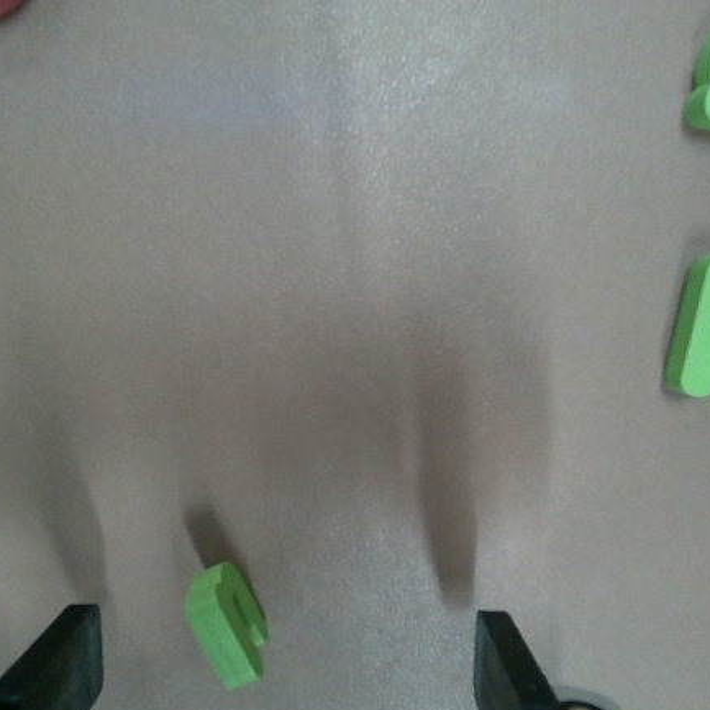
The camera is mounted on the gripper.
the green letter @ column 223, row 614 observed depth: 13.8 cm
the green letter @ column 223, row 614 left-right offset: left by 1.3 cm
